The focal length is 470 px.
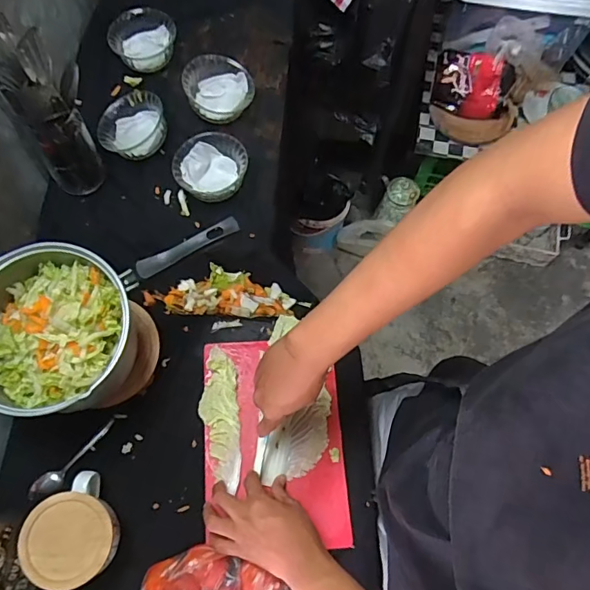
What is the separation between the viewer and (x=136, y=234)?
27.74 inches

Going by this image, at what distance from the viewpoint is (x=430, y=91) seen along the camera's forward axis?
133.0 cm

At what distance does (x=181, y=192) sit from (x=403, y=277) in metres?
0.448

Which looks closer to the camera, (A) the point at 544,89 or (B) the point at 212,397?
(B) the point at 212,397

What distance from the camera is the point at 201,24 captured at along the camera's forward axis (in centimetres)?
86.9

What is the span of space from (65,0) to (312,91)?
1.895ft

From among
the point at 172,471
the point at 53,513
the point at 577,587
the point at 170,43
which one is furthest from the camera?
the point at 170,43

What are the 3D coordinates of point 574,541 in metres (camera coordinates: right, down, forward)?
(0.156, 0.139, 0.259)

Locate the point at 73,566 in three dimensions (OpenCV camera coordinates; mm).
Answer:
(-243, 298, 482)

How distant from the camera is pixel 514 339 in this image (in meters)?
1.507

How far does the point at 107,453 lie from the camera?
0.597 m

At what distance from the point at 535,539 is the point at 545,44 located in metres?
1.400

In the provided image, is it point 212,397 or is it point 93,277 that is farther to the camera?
point 212,397

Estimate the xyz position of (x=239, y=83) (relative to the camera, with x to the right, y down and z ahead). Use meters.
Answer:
(-0.091, -0.338, 0.784)

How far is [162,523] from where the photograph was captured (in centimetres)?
56.9

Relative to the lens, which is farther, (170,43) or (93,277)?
(170,43)

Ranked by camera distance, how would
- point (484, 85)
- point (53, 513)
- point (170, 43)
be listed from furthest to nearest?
1. point (484, 85)
2. point (170, 43)
3. point (53, 513)

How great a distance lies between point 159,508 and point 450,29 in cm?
146.1

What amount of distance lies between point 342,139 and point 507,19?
48.2 centimetres

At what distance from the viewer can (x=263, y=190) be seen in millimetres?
752

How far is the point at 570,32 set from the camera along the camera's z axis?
4.259 ft

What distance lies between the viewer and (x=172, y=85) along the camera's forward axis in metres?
0.792

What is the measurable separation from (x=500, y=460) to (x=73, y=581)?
0.459 metres
